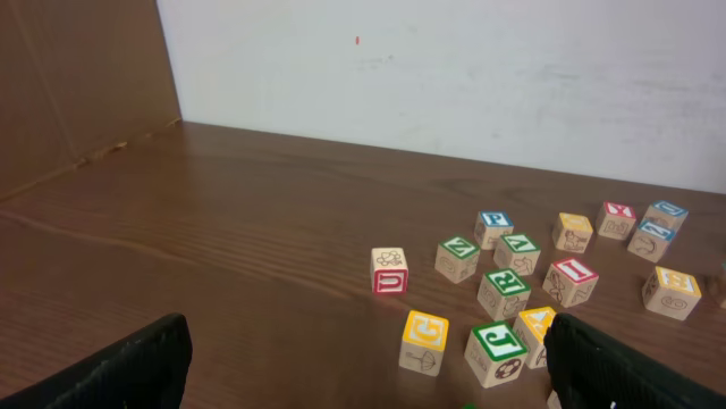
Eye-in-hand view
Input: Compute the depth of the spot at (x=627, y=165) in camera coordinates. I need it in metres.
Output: 0.546 metres
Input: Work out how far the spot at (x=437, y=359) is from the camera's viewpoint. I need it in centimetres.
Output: 25.6 centimetres
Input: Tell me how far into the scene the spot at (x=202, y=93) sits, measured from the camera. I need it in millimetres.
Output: 666 millimetres
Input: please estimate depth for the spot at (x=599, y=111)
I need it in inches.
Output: 20.5 inches
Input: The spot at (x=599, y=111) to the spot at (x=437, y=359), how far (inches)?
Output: 17.9 inches
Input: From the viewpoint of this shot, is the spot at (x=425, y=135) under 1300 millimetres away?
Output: Yes
